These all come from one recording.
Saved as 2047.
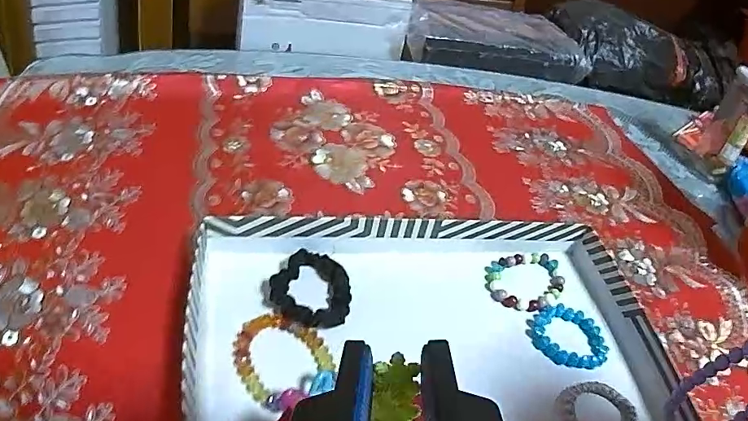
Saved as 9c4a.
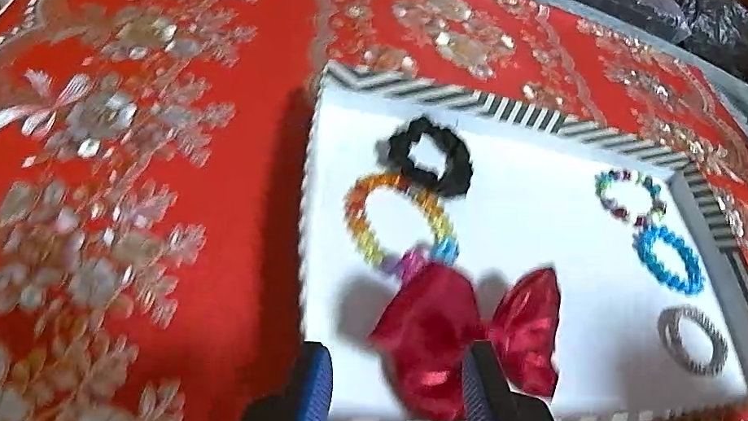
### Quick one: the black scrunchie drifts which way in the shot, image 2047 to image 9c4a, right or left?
Right.

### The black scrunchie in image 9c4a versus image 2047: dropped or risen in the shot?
Risen.

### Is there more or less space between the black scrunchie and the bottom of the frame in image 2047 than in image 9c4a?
Less.

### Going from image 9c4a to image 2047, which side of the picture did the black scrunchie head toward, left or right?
Left.

